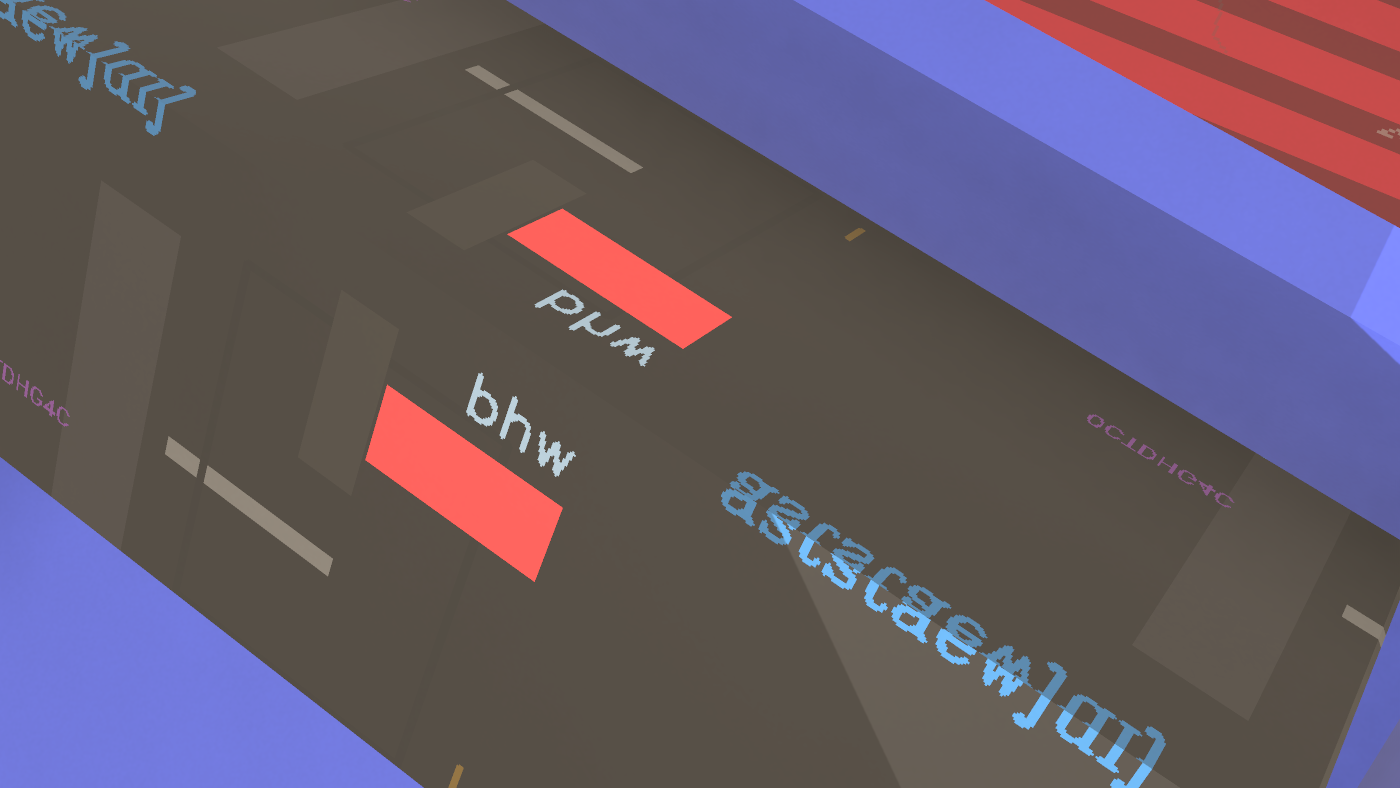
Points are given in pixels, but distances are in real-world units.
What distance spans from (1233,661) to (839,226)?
0.277 ft

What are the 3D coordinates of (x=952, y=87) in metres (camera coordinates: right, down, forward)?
(0.034, -0.041, 0.227)

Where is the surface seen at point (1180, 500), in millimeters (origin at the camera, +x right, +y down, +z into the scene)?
(60, 13, 213)

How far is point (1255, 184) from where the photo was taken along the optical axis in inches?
8.56

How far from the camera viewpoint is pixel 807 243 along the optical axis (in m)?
0.234

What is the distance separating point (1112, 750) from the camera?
0.562 feet

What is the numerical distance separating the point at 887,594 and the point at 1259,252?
0.073 m

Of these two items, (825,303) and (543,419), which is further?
(825,303)

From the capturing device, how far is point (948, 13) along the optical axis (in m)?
0.230

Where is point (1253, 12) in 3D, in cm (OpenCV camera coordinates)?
(9.9, -6.8, 30.6)

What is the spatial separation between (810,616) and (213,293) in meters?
0.087

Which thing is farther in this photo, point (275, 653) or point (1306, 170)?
point (1306, 170)

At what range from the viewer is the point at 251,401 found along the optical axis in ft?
0.716

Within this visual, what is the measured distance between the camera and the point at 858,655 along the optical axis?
183 millimetres

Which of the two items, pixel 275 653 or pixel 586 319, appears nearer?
pixel 586 319

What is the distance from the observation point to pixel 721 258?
0.223 m

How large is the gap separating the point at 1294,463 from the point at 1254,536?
5.6cm

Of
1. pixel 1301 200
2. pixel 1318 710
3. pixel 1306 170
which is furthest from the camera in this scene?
pixel 1306 170

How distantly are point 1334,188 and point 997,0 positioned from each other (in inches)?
2.70

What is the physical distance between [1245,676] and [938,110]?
8.9cm

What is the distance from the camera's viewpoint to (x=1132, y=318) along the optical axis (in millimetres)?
254

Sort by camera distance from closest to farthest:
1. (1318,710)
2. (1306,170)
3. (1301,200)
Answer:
(1318,710) → (1301,200) → (1306,170)

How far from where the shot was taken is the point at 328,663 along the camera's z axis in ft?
0.752
